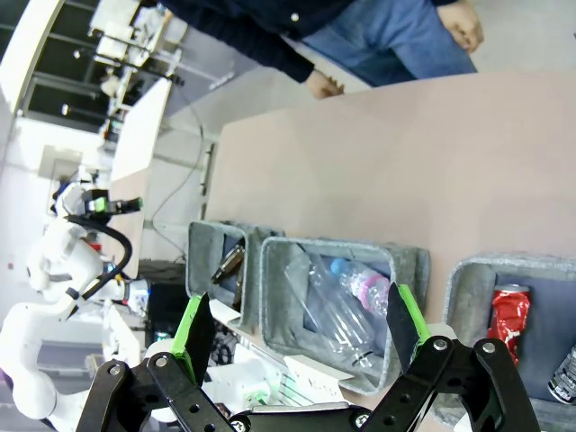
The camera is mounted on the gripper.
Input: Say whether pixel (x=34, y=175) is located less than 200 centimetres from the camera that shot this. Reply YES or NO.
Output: NO
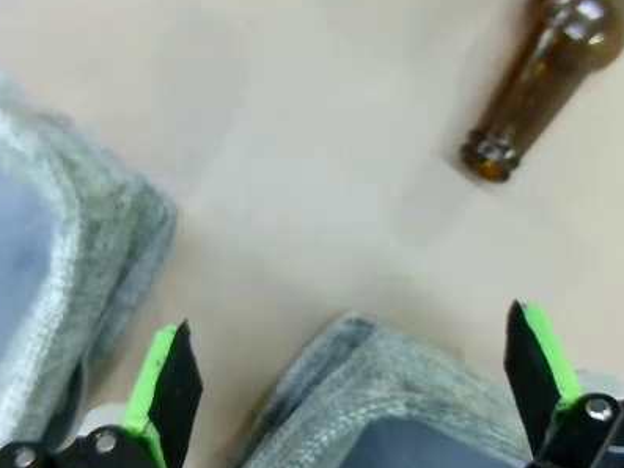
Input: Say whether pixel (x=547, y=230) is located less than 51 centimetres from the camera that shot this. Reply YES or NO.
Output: YES
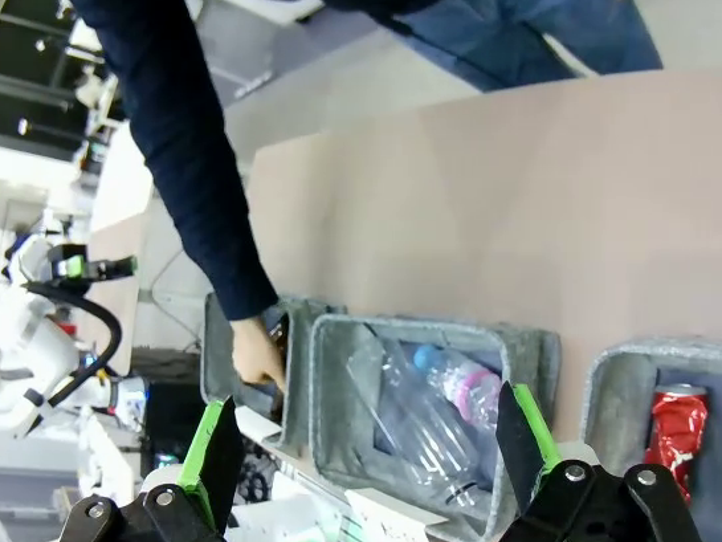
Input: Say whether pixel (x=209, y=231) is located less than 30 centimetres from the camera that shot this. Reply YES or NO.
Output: NO
